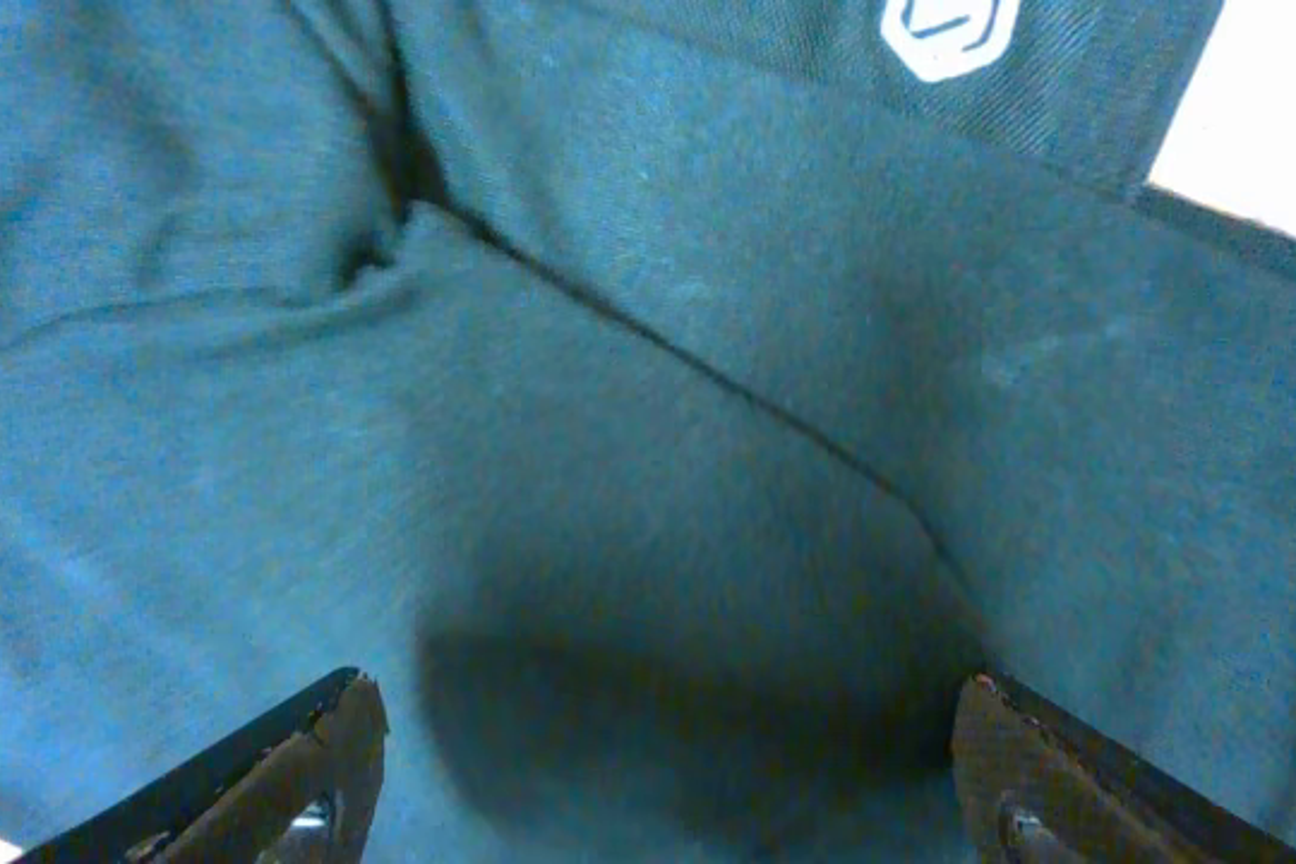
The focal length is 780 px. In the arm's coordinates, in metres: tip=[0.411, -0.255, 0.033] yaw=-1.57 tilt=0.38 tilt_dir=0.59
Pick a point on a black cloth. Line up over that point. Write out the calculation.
Black cloth: at (603, 368)
Going straight down, the gripper lands at: (691, 660)
Error right in the picture ~ -0.014 m
Error up in the picture ~ 0.041 m
Picture right, in the arm's axes = (cos(yaw), sin(yaw)) = (cos(-1.57), sin(-1.57)) = (0.001, -1.000)
Picture up, in the arm's axes = (-sin(yaw), cos(yaw)) = (1.000, 0.001)
Move = error right * picture right + error up * picture up = -0.014 * (0.001, -1.000) + 0.041 * (1.000, 0.001) = (0.041, 0.014) m
New position = tip + move = (0.411, -0.255) + (0.041, 0.014) = (0.452, -0.241) m
Length of the move = sqrt(0.041**2 + 0.014**2) = 0.043 m
Already lined up (within 0.02 m)? 0.043 >= 0.02, so no
